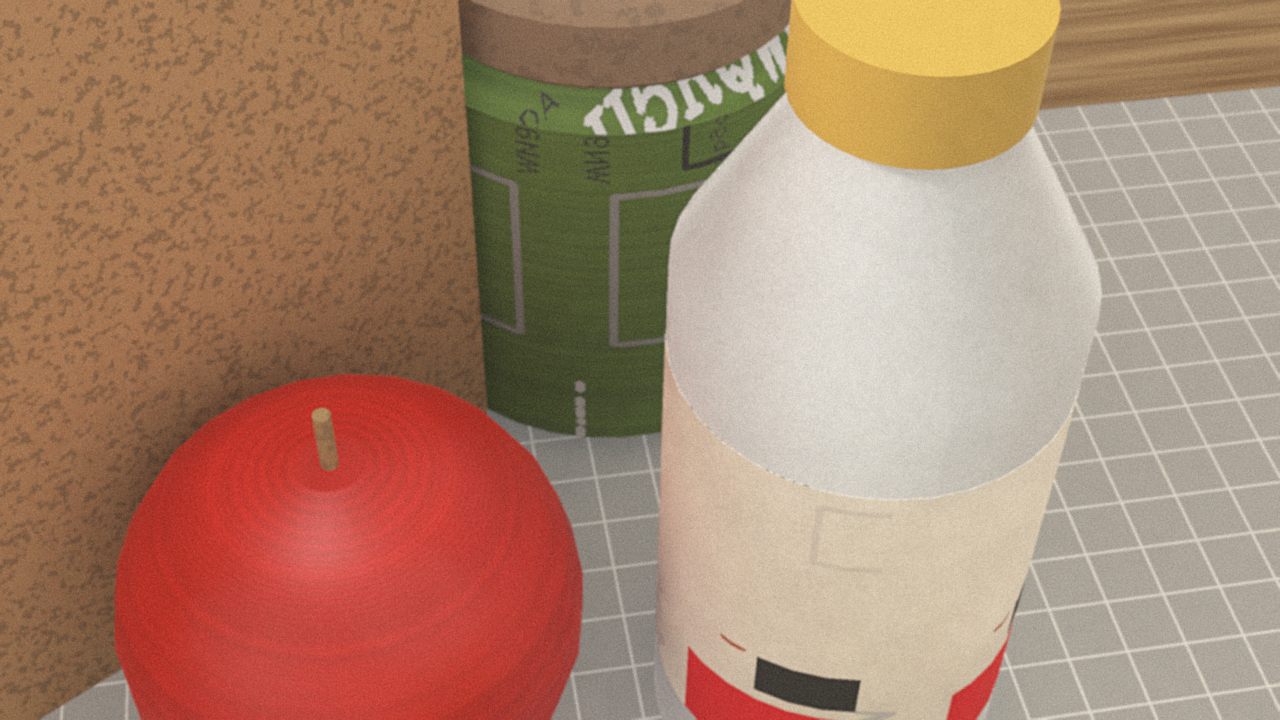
(1) At what distance from the camera does the bottle located at (869, 373) appear, in cm? Roughly is fine.
Solution: Approximately 21 cm.
(2) What's the depth of the spot at pixel (981, 109) in this frame, in cm? Roughly is fine.
Solution: Approximately 19 cm.
(3) Work out how far the spot at pixel (130, 160) is from the camera's viewpoint. Give it in cm. Roughly is fine.
Solution: Approximately 24 cm.
(4) Looking at this photo, is the spot at pixel (991, 315) farther from the camera than the spot at pixel (372, 179)? (yes/no)
Solution: No.
(5) Checking: how far is the spot at pixel (882, 538) from my camera right now, in cm? Roughly is fine.
Solution: Approximately 23 cm.
(6) Quick one: depth of the spot at pixel (391, 657), in cm? Roughly is fine.
Solution: Approximately 24 cm.
(7) How far is the spot at pixel (746, 410) from me, looking through this camera, in cm? Roughly is fine.
Solution: Approximately 22 cm.
